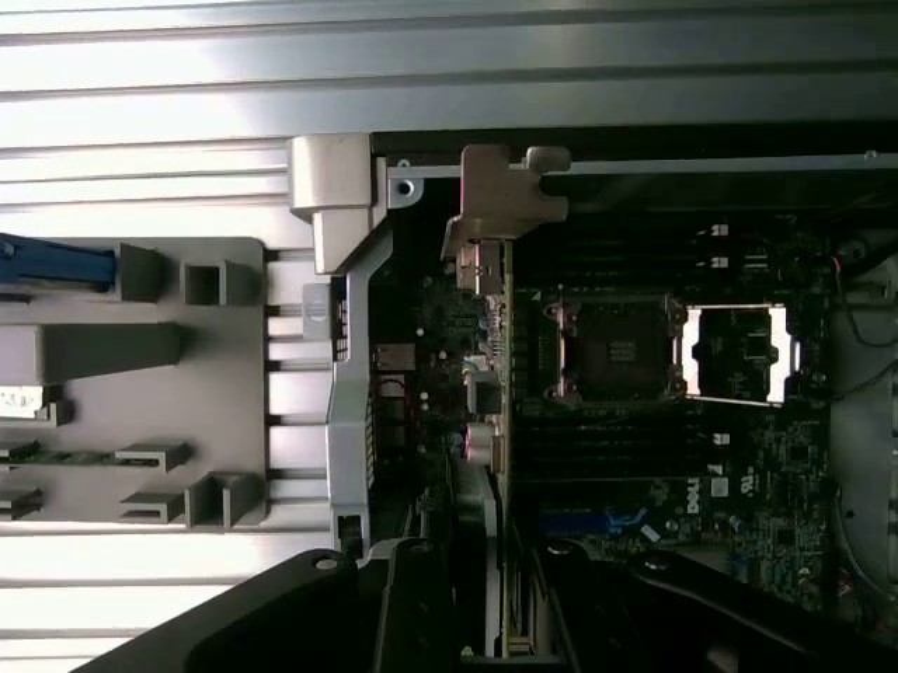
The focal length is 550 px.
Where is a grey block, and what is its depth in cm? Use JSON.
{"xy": [38, 354], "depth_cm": 25.4}
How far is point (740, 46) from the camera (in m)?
0.37
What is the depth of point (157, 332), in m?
0.37
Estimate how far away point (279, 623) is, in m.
0.09
